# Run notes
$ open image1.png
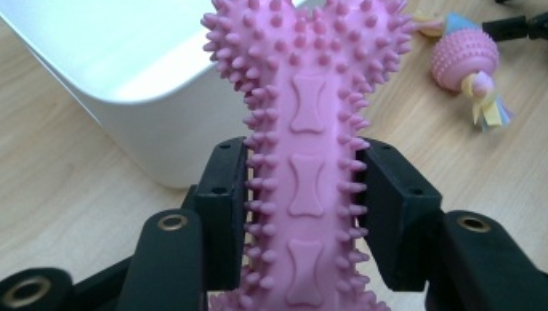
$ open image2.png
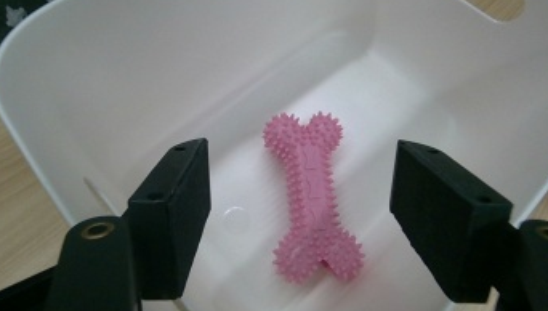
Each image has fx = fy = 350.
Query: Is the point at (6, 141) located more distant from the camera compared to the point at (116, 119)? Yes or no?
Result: yes
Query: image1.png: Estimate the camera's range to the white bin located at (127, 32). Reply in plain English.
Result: The z-distance from the camera to the white bin located at (127, 32) is 13.0 inches.
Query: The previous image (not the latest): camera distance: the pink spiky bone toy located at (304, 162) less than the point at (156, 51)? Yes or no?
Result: yes
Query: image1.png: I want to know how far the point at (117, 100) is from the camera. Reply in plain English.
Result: The estimated depth of the point at (117, 100) from the camera is 5.9 inches.
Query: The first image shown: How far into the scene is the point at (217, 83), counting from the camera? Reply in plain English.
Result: The distance between the camera and the point at (217, 83) comes out to 7.0 inches.
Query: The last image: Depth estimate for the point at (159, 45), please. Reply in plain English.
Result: The camera sees the point at (159, 45) at a depth of 7.9 inches.
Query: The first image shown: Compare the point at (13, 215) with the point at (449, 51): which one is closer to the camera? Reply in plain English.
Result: In the comparison between the point at (13, 215) and the point at (449, 51), the closer to the camera is the point at (13, 215).
